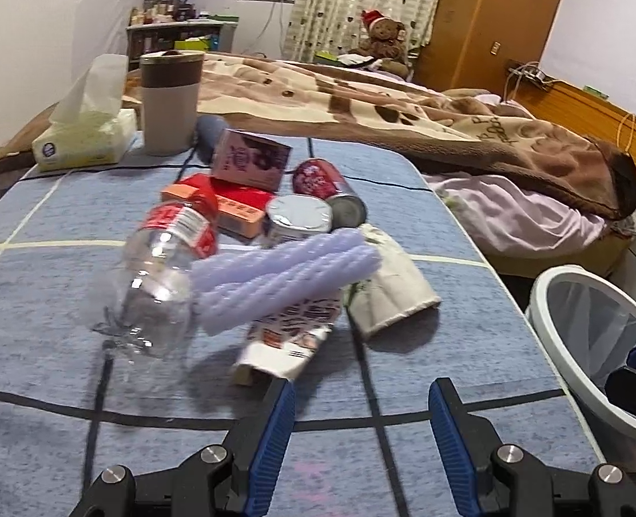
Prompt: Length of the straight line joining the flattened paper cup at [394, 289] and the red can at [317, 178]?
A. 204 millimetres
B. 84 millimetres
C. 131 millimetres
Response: C.

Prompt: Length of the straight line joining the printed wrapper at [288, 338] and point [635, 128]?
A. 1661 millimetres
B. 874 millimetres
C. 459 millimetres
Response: A.

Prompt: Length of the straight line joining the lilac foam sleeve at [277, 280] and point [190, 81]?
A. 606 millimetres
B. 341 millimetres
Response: B.

